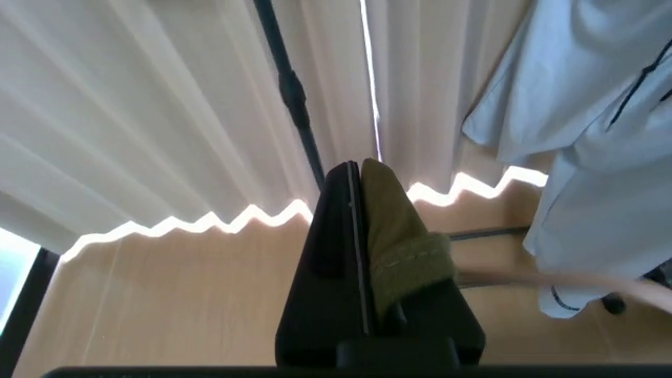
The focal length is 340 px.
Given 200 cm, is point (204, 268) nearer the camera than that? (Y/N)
Y

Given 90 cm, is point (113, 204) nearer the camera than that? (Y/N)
N

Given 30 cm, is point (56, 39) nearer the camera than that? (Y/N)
N

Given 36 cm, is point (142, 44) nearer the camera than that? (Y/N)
N

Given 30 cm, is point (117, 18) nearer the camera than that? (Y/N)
N

